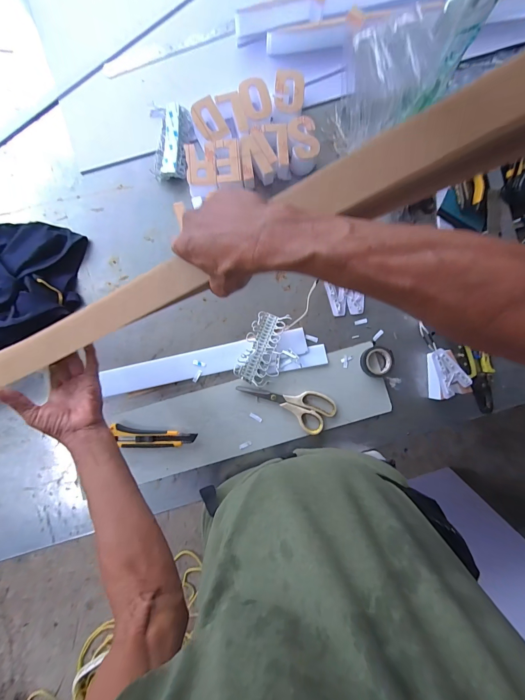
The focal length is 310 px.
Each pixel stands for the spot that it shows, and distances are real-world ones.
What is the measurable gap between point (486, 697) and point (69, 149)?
0.910m

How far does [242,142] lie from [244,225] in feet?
1.496

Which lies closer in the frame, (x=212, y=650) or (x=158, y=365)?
(x=212, y=650)

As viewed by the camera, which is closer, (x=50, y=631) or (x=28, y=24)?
(x=28, y=24)

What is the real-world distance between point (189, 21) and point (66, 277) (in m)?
0.604

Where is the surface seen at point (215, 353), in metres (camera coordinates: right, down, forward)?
(-0.090, 0.007, 0.609)

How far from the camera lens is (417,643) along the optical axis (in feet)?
0.589

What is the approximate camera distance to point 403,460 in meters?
1.340

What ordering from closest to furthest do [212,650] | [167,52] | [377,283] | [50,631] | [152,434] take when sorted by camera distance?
[377,283]
[212,650]
[152,434]
[167,52]
[50,631]

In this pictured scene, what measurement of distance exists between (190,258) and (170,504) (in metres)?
0.509

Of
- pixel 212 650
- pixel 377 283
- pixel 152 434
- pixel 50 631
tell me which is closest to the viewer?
pixel 377 283

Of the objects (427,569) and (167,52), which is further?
(167,52)

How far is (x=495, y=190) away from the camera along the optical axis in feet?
2.049

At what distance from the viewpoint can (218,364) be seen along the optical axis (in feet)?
1.984

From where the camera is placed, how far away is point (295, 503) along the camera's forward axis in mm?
327

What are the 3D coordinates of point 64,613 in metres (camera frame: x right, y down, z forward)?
(-0.829, 1.099, 1.311)

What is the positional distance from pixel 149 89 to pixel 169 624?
0.902 meters

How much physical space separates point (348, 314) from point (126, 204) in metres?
0.500

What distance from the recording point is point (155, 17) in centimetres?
67.3

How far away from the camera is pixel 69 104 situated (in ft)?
2.106

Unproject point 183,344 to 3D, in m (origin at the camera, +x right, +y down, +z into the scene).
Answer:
(-0.156, -0.010, 0.619)

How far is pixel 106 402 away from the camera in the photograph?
59.8cm

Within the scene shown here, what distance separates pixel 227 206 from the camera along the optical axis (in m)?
0.265
